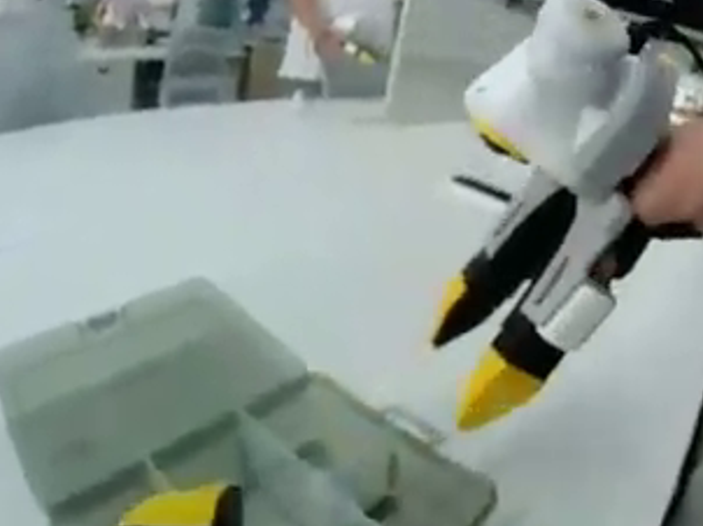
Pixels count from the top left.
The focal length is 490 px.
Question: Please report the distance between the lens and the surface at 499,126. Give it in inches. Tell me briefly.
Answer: The camera is 7.5in from the surface at 499,126.

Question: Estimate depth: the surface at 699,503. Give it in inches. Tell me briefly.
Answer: Roughly 8.2in.

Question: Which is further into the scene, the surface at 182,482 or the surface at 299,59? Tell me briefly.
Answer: The surface at 299,59.

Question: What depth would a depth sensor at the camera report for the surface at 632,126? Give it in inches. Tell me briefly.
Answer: 6.6in, roughly.

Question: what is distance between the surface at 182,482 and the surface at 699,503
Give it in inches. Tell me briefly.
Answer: Just about 11.0in.

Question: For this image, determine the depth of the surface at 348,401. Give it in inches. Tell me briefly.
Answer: Around 9.6in.

